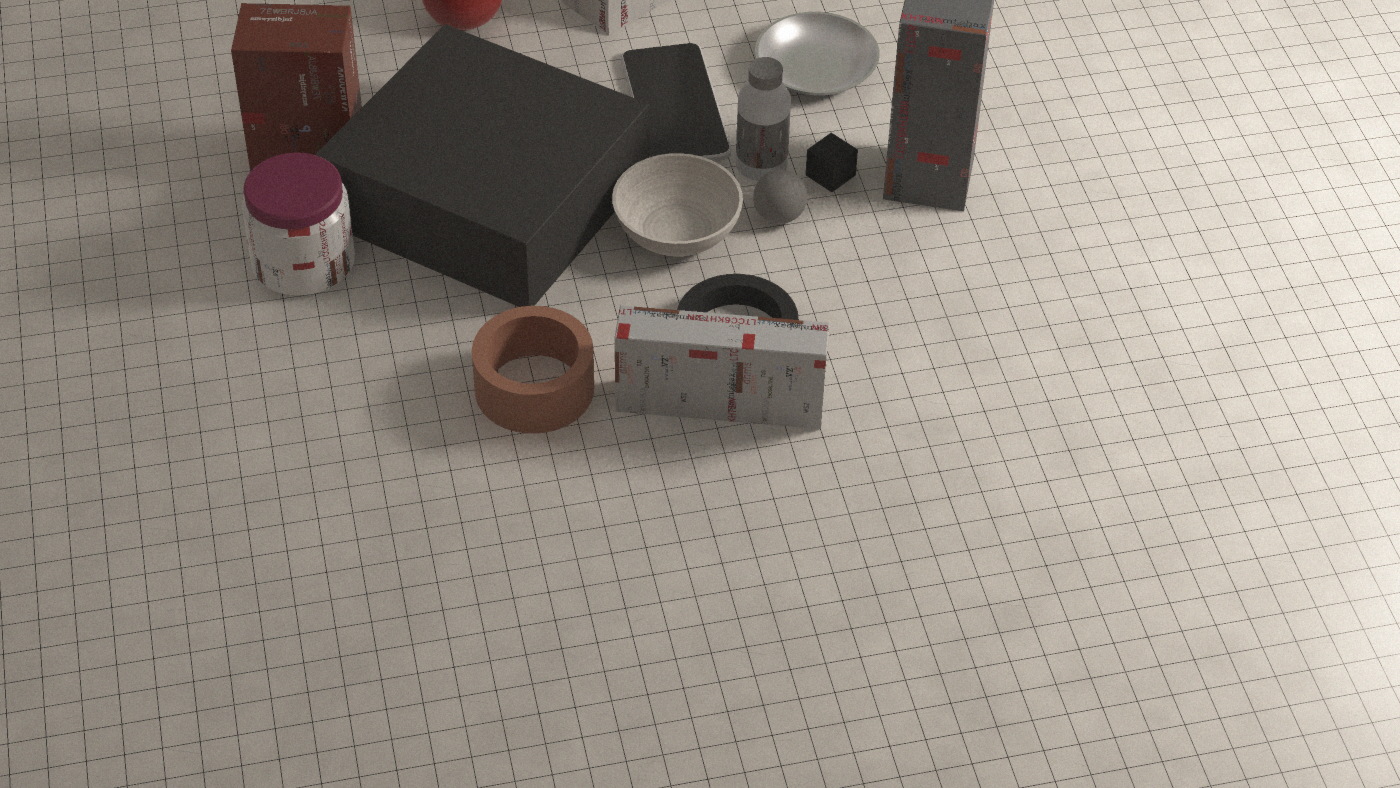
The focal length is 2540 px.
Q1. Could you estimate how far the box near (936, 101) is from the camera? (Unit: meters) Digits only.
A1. 2.19

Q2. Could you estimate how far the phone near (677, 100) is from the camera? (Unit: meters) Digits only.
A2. 2.36

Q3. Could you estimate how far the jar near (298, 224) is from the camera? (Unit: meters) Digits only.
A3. 2.13

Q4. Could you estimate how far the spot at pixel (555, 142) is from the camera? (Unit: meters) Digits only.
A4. 2.21

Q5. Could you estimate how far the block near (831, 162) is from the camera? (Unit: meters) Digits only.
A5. 2.27

